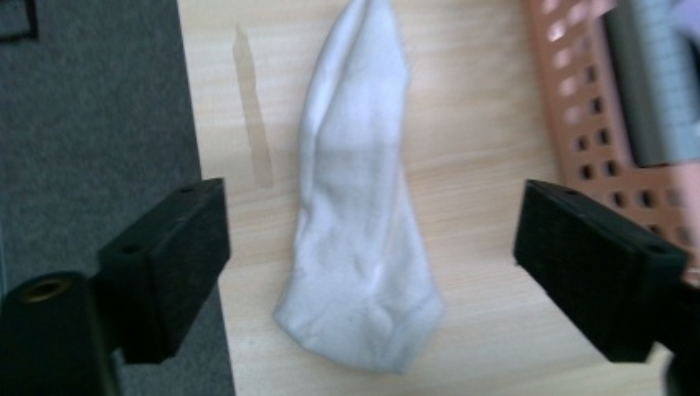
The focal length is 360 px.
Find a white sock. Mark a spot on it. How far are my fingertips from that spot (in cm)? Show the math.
Where the fingertips would meet: at (382, 204), depth ≈ 11.2 cm
White sock: at (359, 312), depth ≈ 18.8 cm
Ahead = object depth - fingertip depth = 18.8 - 11.2 = 7.6 cm
Right of the fingertips ≈ -0.5 cm
Down from the fingertips ≈ 5.8 cm
Straight-line distance = √(ahead² + right² + down²) = √(7.6² + (-0.5)² + 5.8²) = 9.6 cm
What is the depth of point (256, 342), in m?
0.189
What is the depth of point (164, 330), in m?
0.069
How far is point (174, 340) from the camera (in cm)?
7.2
